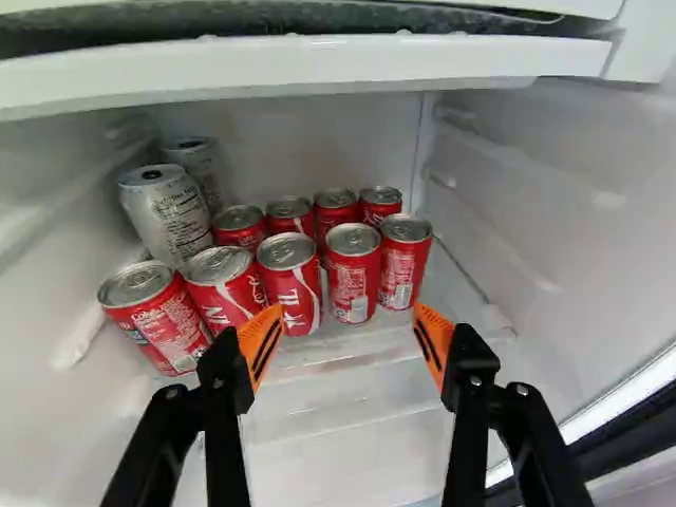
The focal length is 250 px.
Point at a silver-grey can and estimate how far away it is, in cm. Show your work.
Location: (161, 198)
Edge pixels: (136, 229), (198, 193)
Size in pixels = √((198 - 136)² + (229 - 193)²) = 72 px
Physical size ≈ 6.5 cm
Distance = focal length × physical size / size in pixels = 250 × 6.5 / 72 = 22.6 cm
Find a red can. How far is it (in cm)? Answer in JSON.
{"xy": [146, 300], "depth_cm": 18.5}
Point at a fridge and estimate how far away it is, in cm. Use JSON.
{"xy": [518, 118], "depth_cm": 23.7}
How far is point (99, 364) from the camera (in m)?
0.200
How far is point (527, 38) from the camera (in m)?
0.115
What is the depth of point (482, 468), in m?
0.084
